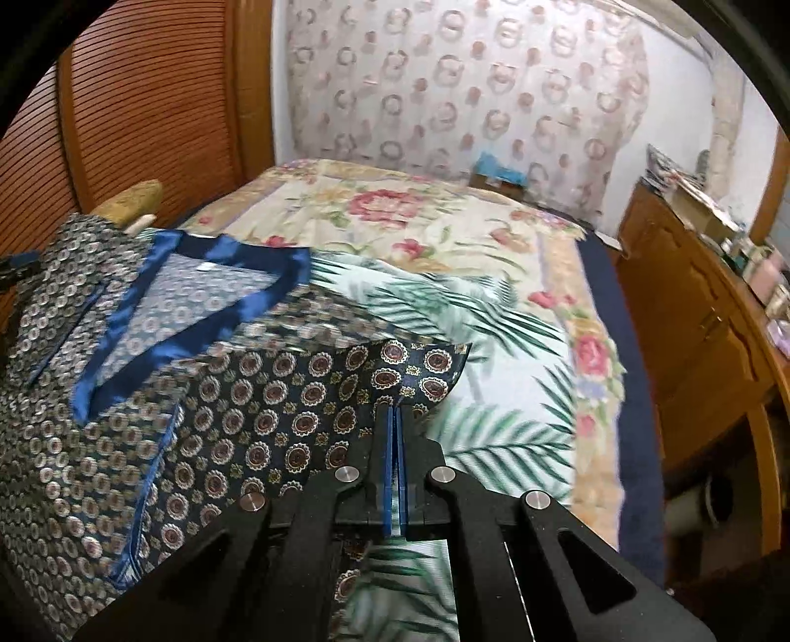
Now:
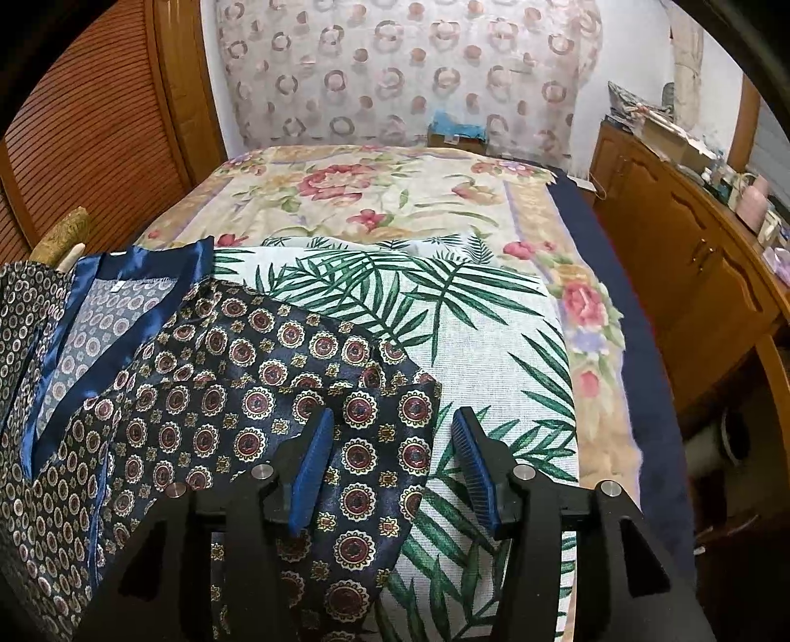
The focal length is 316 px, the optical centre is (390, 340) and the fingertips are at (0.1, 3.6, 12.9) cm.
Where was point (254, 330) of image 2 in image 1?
[359, 334]
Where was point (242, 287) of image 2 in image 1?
[341, 296]
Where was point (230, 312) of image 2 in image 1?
[338, 315]
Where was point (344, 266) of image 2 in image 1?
[423, 296]
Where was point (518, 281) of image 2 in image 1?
[542, 326]
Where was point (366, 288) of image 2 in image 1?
[440, 316]
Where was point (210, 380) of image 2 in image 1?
[323, 366]
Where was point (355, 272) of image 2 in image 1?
[429, 301]
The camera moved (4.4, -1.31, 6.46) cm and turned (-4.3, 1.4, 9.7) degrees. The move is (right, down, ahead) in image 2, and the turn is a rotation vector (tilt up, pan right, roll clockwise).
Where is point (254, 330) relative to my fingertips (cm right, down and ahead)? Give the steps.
In image 1: (359, 334)
Lens distortion: too large to triangulate
Estimated depth ≈ 16.9 cm
Right of the camera ≈ -7.8 cm
Down from the camera ≈ -0.6 cm
Offset = (right, down, depth) - fingertips = (-7.8, -0.6, 16.9) - (0.1, 3.6, 12.9) = (-7.9, -4.2, 4.0) cm
If I closed now, would that point be between the fingertips? no
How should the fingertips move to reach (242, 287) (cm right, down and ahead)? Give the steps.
In image 1: (341, 296)
Lens distortion: too large to triangulate
Estimated depth ≈ 19.3 cm
Right of the camera ≈ -10.0 cm
Down from the camera ≈ -3.6 cm
Offset = (right, down, depth) - fingertips = (-10.0, -3.6, 19.3) - (0.1, 3.6, 12.9) = (-10.1, -7.2, 6.4) cm
If I closed now, would that point be between the fingertips? no
